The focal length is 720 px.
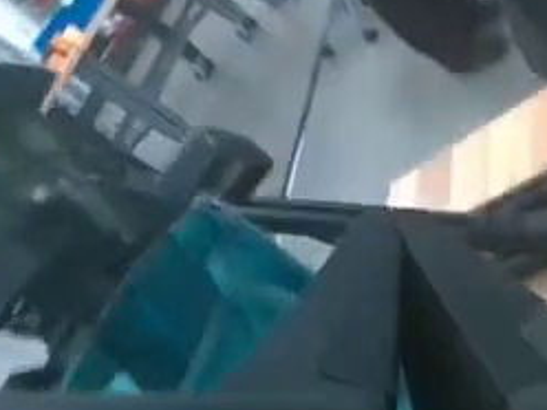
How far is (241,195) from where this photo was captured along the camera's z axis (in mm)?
337

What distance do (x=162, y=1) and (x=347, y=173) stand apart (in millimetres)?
2386

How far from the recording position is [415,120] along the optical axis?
101.16 inches

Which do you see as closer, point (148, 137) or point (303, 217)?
point (303, 217)

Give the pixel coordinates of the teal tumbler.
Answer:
(208, 298)

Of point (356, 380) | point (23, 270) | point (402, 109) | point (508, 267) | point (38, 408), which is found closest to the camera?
point (38, 408)

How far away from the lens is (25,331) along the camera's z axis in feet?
1.028

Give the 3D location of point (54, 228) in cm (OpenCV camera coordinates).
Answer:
(-8.6, 0.8, 29.0)

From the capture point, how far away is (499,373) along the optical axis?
0.063 m

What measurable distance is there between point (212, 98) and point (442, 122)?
2470 millimetres

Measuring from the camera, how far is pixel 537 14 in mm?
358

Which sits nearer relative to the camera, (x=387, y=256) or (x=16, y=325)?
(x=387, y=256)

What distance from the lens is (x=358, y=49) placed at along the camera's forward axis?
3.414 m

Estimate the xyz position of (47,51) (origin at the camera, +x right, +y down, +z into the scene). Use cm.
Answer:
(-138.0, -94.7, 441.5)

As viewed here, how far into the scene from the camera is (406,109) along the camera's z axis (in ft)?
8.731

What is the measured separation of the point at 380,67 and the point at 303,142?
50.2 centimetres

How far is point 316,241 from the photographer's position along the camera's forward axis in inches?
21.62

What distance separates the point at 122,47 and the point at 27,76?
4435 millimetres
